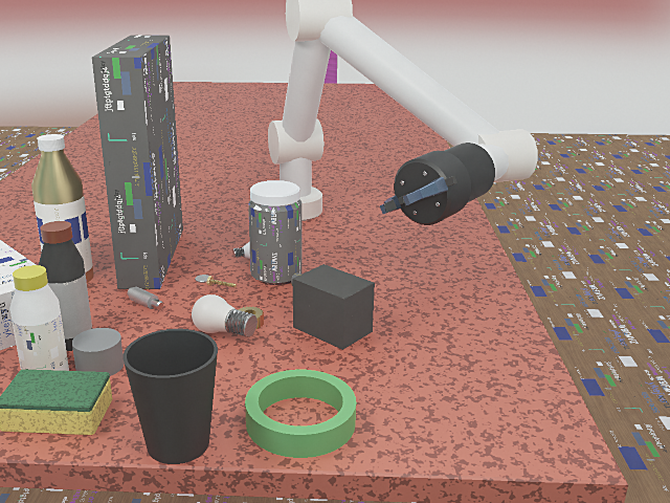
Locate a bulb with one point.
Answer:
(222, 316)

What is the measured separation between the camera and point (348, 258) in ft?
3.247

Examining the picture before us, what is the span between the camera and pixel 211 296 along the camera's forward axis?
2.567 ft

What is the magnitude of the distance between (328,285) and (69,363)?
11.08 inches

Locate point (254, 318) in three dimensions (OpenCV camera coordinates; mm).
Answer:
(-87, 72, 769)

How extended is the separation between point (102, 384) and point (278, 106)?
1.358 meters

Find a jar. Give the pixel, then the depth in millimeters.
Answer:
[274, 232], 872 millimeters

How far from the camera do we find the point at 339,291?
755 mm

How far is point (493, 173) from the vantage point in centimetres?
86.5

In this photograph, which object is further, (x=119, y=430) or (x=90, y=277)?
(x=90, y=277)

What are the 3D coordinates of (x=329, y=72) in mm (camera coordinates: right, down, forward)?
(-20, -616, 2473)

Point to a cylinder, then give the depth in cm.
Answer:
(98,351), 69.2 cm

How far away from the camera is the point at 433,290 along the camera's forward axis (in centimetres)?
90.3

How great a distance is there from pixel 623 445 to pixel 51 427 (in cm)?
175.9

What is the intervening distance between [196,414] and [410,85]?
1.722ft

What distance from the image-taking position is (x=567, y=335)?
2539 mm

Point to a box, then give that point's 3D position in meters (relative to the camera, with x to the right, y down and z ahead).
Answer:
(333, 305), at (-0.002, 0.057, 0.754)

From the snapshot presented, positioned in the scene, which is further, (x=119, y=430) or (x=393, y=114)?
(x=393, y=114)

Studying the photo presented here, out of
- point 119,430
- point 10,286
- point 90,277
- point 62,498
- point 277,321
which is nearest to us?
point 119,430

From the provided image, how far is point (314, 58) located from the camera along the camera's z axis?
3.148ft

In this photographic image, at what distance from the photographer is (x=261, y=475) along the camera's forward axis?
0.591 meters
